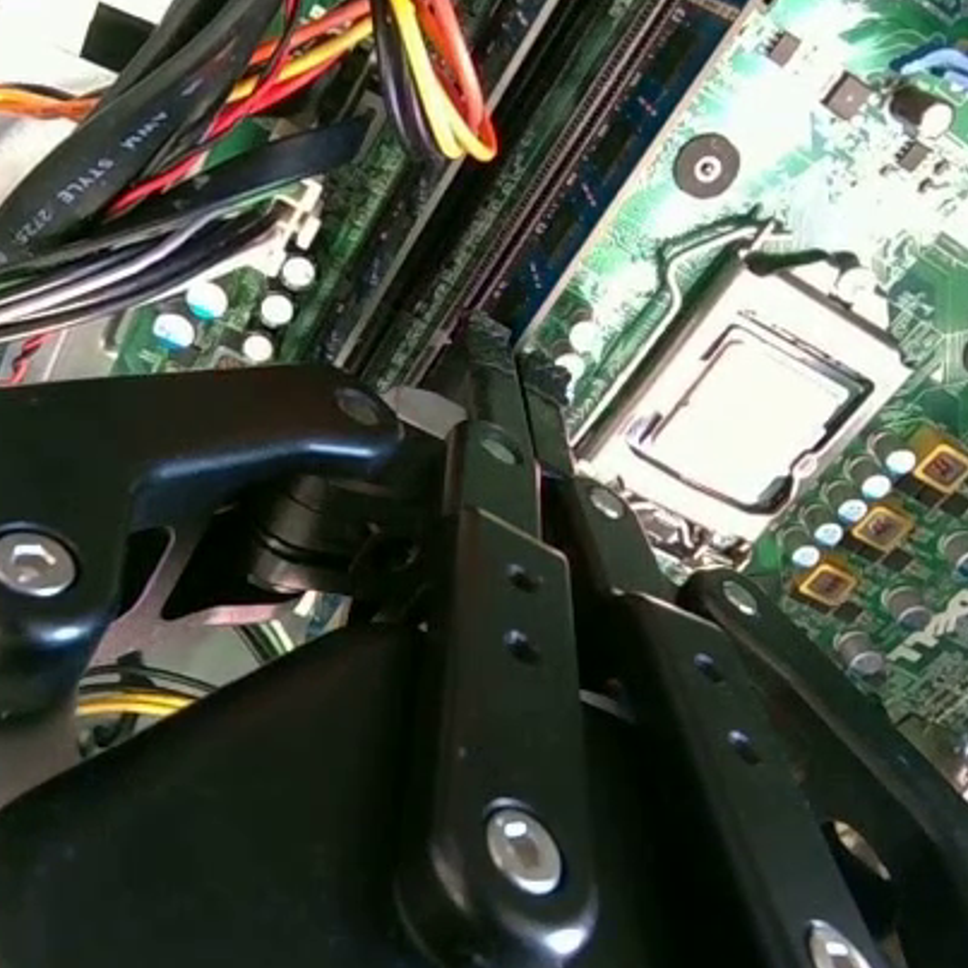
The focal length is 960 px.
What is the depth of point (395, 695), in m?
0.081
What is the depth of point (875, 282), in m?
0.182
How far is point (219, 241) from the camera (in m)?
0.140
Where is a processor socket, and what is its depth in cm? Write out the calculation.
Position in the image: (765, 385)
Edge pixels: (659, 505), (835, 301)
Span in pixels = √((835 − 659)² + (505 − 301)²) = 269 px
True span ≈ 5.4 cm
Depth = focal length × true span / span in pixels = 960 × 5.4 / 269 = 19.3 cm
